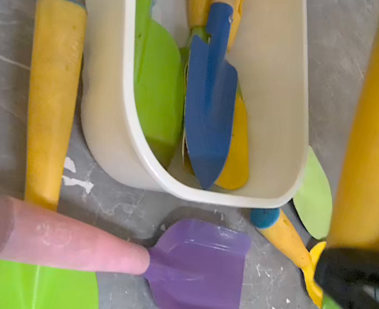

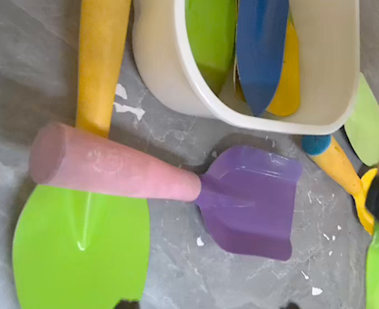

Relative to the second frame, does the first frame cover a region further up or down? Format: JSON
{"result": "up"}

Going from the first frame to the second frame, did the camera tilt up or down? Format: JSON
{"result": "down"}

